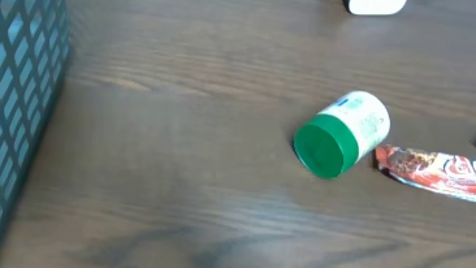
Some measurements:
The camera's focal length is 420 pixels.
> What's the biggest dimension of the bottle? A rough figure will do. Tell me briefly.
I'd put the bottle at 101 mm.
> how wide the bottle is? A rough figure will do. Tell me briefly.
62 mm, roughly.
